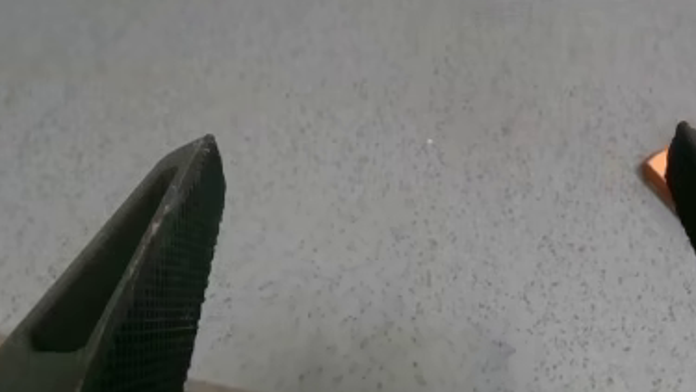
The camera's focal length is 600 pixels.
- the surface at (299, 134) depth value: 23.0 inches.
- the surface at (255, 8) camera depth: 28.7 inches.
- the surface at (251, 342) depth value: 18.0 inches.
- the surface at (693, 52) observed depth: 23.3 inches.
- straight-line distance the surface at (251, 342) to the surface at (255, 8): 17.1 inches.
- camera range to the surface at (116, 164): 23.2 inches.
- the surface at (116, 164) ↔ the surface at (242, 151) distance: 4.8 inches.
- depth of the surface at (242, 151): 22.9 inches.
